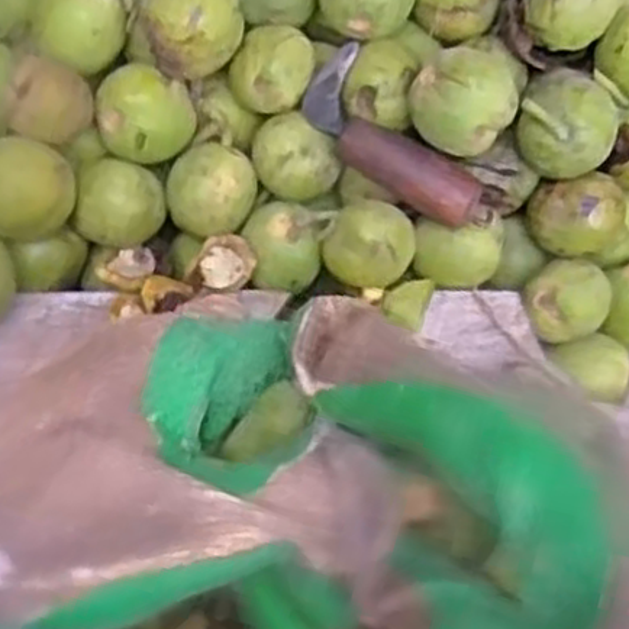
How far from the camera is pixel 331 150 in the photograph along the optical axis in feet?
1.616

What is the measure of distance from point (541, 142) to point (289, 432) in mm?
267

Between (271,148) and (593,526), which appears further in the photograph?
(271,148)

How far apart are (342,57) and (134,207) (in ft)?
0.395

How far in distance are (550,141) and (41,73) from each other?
0.753ft

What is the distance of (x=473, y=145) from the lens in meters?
0.475

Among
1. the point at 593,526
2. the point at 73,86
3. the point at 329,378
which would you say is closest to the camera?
the point at 593,526

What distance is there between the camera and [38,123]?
18.43 inches

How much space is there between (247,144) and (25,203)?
11.5cm

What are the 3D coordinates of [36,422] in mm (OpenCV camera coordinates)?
(-62, 24, 230)

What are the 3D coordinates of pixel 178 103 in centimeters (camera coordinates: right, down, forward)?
(-6.4, -9.8, 49.4)

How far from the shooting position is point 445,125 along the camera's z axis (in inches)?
18.53

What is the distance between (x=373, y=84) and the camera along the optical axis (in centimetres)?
48.7

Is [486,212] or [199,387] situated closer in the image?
[199,387]

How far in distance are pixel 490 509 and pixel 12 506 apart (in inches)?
4.14

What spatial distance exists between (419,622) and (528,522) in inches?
1.69

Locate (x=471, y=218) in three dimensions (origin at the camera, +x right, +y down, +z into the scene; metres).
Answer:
(0.072, -0.043, 0.480)

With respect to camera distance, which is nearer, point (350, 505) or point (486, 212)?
point (350, 505)

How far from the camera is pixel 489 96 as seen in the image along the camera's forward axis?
0.467 metres

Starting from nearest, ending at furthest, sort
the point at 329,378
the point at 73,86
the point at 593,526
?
the point at 593,526 < the point at 329,378 < the point at 73,86

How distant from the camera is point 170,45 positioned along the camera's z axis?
1.535 ft

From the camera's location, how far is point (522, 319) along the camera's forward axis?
503 millimetres

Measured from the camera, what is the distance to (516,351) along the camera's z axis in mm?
497
